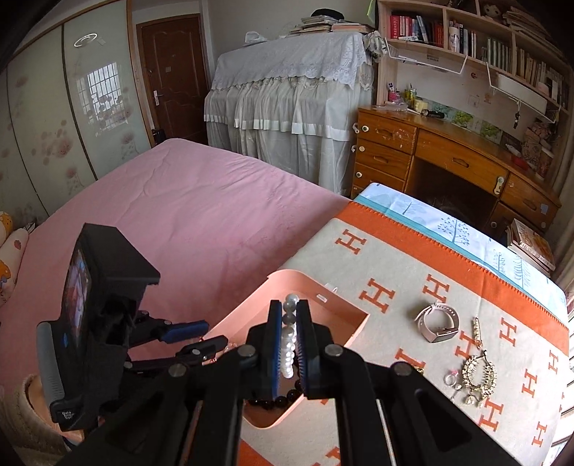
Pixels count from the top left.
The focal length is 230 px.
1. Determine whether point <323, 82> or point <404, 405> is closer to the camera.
point <404, 405>
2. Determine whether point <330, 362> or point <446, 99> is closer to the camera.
point <330, 362>
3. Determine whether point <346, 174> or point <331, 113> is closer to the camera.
point <331, 113>
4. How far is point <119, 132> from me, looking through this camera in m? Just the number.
1.638
